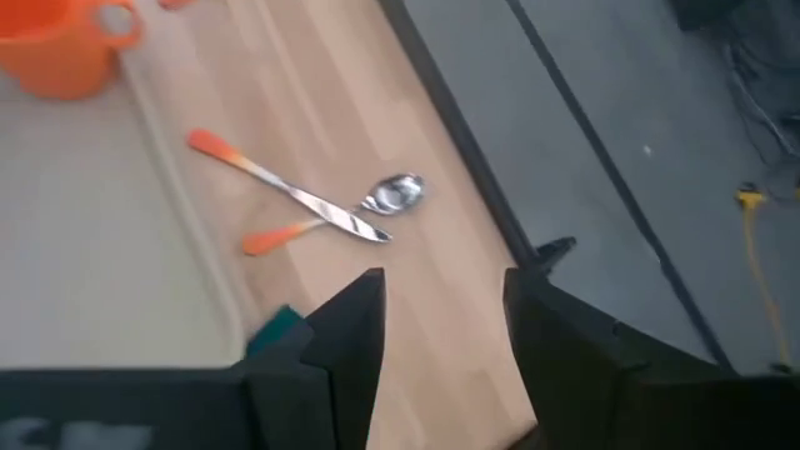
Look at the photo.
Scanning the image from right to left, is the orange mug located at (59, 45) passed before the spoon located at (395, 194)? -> no
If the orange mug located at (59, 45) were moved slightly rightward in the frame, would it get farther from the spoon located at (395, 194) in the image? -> no
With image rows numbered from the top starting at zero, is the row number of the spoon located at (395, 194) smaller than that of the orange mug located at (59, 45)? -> no
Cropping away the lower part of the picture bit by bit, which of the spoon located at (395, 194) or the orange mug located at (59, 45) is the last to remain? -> the orange mug
